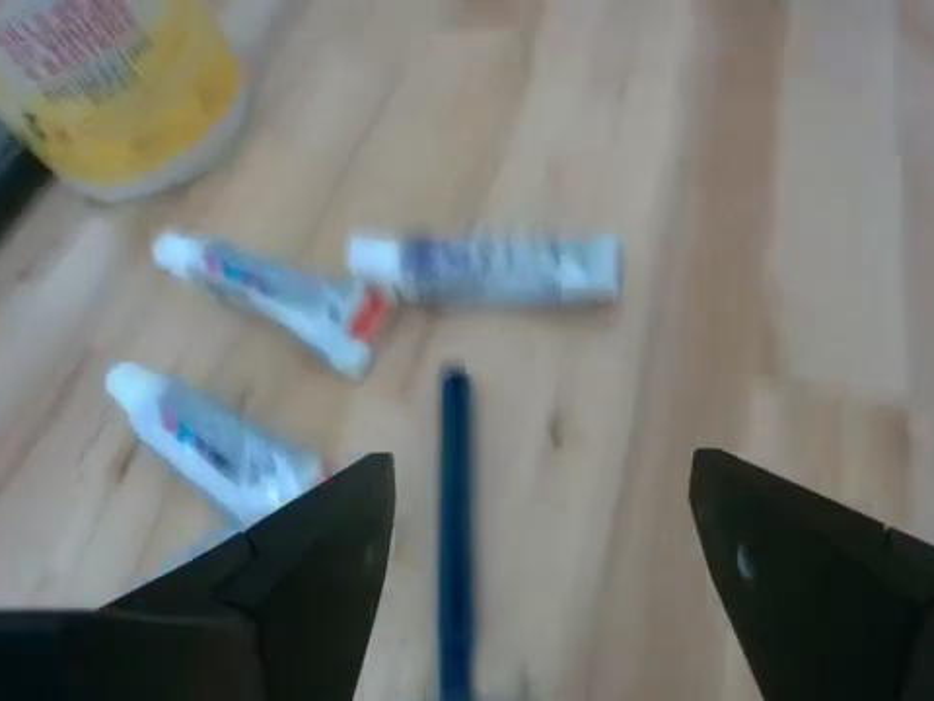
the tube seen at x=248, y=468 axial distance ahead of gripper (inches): 3.3
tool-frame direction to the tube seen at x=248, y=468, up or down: down
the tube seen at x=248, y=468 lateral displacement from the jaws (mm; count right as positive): -91
